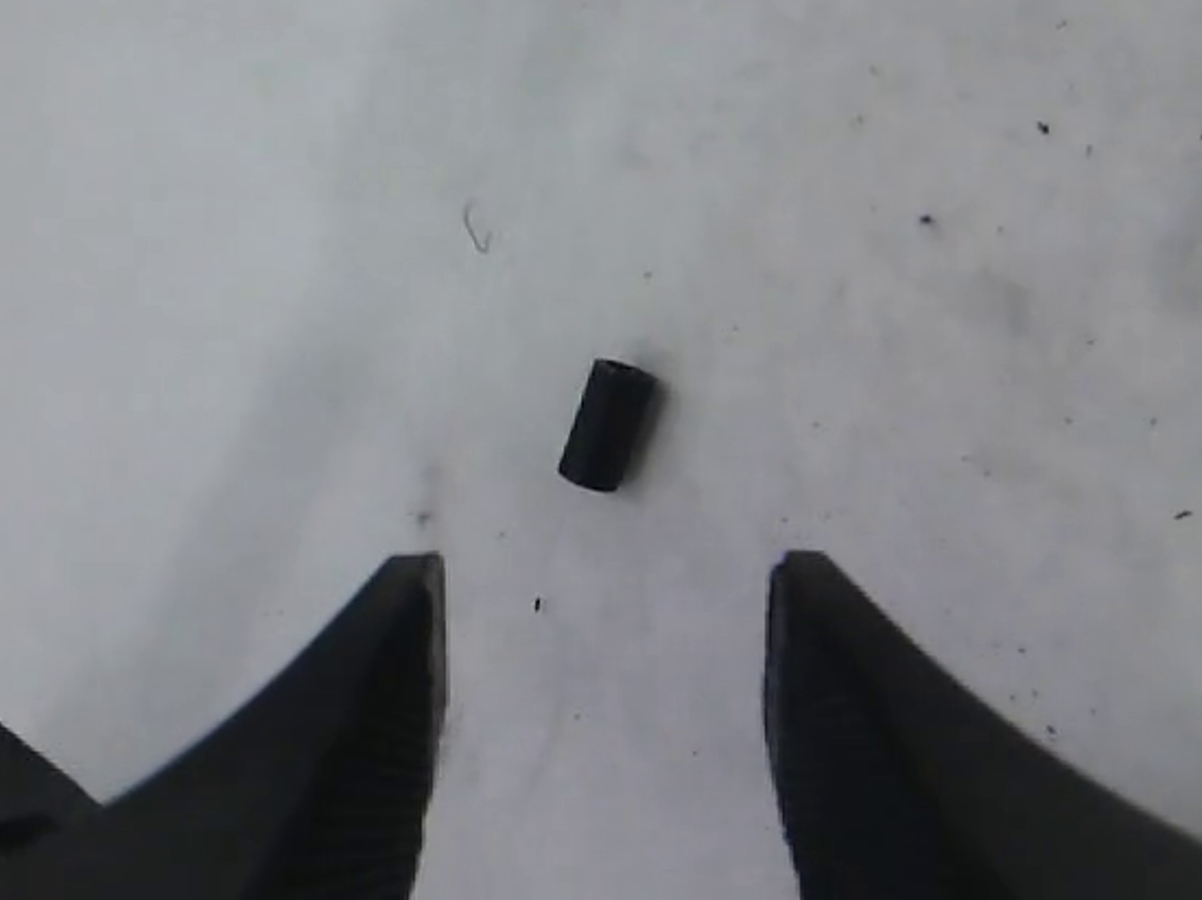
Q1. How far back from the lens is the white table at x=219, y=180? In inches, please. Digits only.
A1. 16.5

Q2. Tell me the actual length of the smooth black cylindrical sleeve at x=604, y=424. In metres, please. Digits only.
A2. 0.036

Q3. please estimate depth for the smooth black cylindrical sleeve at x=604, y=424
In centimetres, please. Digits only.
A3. 28.9

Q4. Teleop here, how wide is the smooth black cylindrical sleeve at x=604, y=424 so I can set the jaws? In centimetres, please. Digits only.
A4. 1.8

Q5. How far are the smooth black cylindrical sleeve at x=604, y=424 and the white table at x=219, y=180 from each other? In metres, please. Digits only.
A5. 0.215

